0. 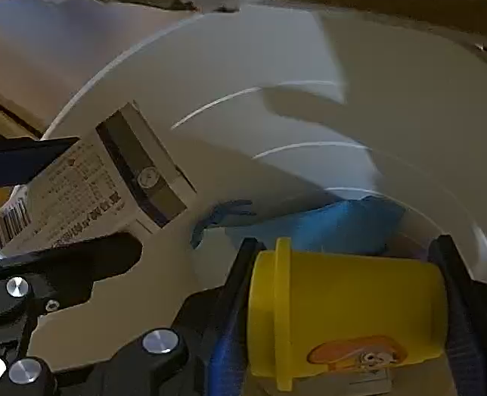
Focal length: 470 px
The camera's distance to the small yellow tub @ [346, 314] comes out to 89 mm.
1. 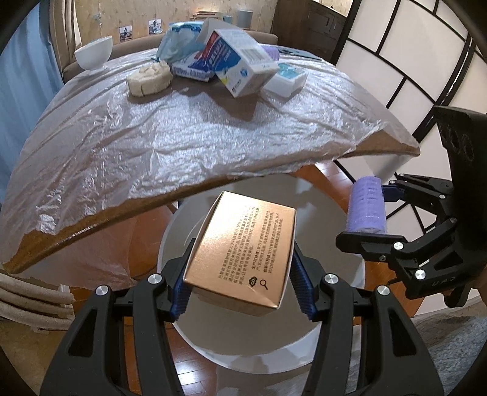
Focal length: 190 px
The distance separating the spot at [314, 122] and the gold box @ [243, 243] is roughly 157 mm.
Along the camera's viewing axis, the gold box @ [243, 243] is 84 mm out.
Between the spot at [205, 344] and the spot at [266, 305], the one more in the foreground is the spot at [266, 305].
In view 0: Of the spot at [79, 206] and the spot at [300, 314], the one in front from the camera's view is the spot at [300, 314].
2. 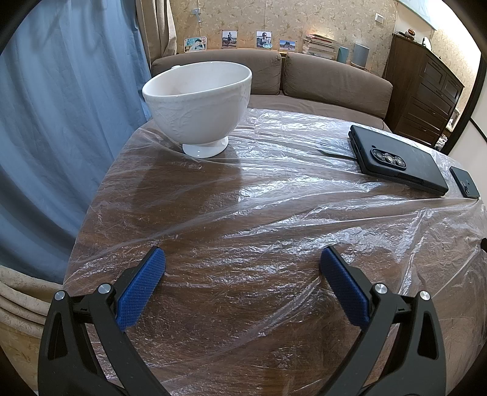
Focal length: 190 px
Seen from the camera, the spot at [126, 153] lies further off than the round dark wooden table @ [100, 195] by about 30 mm.
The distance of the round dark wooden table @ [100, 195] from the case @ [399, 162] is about 285 mm.
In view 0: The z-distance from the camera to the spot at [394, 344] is 88 mm.
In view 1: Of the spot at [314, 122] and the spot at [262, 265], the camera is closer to the spot at [262, 265].
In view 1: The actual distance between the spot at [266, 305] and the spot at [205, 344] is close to 145 mm.
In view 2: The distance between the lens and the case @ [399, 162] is 134 mm.
